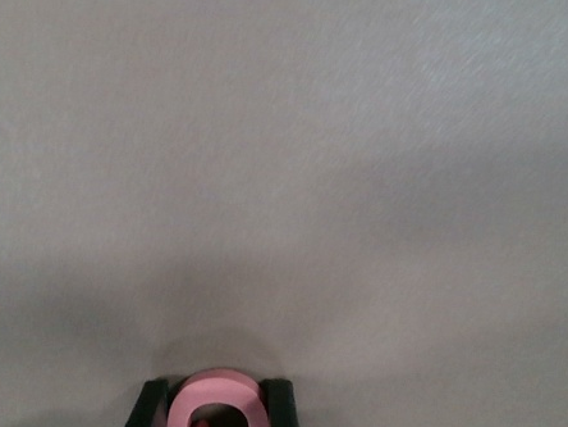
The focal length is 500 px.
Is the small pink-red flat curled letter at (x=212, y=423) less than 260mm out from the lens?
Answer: yes
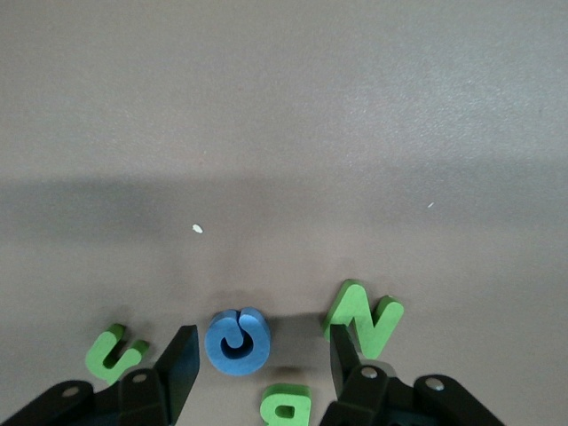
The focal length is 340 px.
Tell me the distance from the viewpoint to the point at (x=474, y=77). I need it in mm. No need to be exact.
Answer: 151
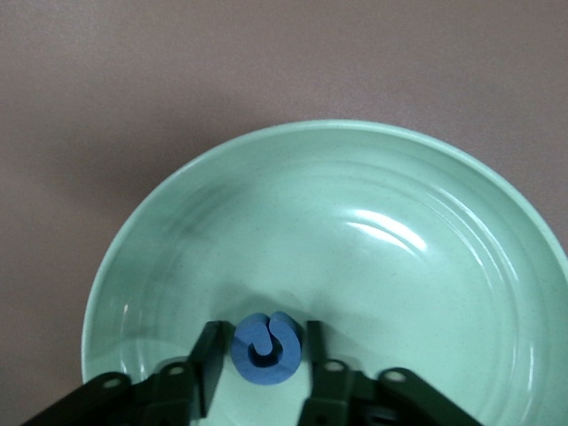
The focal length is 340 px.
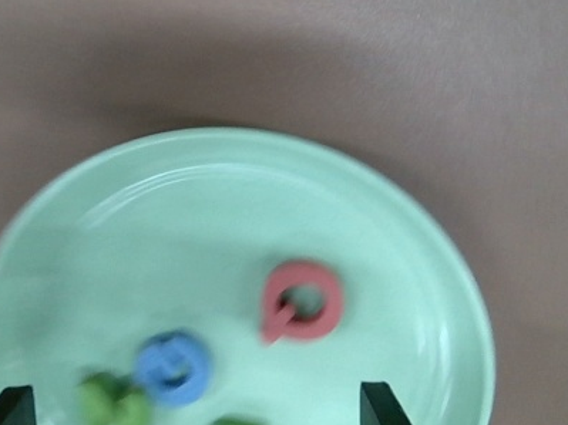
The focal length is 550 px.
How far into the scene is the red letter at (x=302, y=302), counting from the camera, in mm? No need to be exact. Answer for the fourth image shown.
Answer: 223
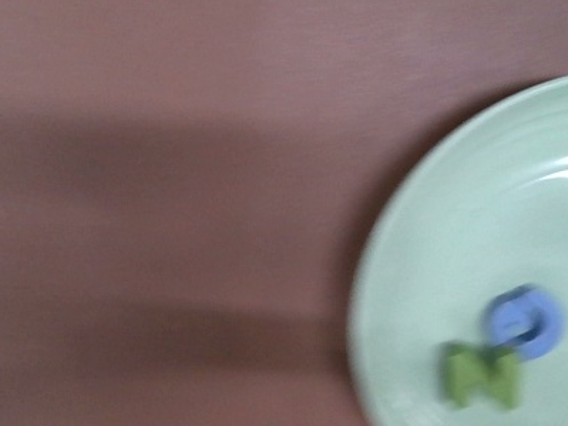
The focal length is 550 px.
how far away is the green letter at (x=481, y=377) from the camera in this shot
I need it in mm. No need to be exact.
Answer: 233
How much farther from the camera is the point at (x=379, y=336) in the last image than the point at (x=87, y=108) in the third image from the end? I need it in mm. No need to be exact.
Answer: 82
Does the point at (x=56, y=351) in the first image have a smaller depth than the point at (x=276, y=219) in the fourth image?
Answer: yes
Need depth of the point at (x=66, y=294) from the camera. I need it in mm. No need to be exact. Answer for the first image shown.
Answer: 152
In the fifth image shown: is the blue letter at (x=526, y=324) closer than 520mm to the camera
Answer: yes
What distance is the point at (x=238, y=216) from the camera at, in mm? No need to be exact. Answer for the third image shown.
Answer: 146
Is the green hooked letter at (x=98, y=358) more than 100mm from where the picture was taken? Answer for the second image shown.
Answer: yes
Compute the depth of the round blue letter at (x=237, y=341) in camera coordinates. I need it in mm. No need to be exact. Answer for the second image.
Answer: 161
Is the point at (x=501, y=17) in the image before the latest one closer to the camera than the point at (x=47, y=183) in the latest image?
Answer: yes
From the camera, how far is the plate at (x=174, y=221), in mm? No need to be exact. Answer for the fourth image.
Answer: 215
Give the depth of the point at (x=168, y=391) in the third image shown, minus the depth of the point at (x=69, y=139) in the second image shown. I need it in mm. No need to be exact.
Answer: -52
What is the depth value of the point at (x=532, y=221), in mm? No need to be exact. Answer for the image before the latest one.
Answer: 217
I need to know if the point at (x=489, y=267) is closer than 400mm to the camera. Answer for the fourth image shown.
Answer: yes
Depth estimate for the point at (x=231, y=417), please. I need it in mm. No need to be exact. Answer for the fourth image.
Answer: 238
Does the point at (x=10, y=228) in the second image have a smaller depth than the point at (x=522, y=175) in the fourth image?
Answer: yes
